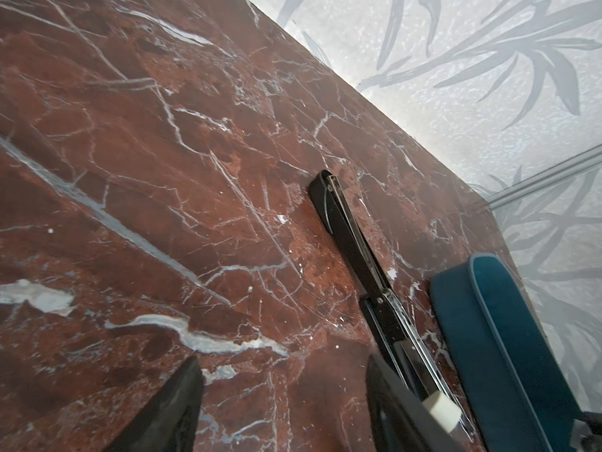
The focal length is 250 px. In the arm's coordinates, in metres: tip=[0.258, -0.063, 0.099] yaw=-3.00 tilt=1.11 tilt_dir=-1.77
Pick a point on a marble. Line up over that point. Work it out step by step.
Marble: at (132, 132)
Going straight down, the gripper lands at: (197, 379)
Offset right in the image ≈ -0.080 m
Offset up in the image ≈ 0.160 m
Image right, in the arm's axes = (cos(yaw), sin(yaw)) = (cos(-3.00), sin(-3.00)) = (-0.990, -0.141)
Image up, in the arm's axes = (-sin(yaw), cos(yaw)) = (0.141, -0.990)
Move = offset right * image right + offset up * image up = -0.080 * (-0.990, -0.141) + 0.160 * (0.141, -0.990) = (0.102, -0.147) m
Goal = tip + move = (0.258, -0.063) + (0.102, -0.147) = (0.360, -0.210) m
Distance to move = sqrt(0.102^2 + (-0.147)^2) = 0.179 m
Lined up already (within 0.02 m)? 0.179 >= 0.02, so no
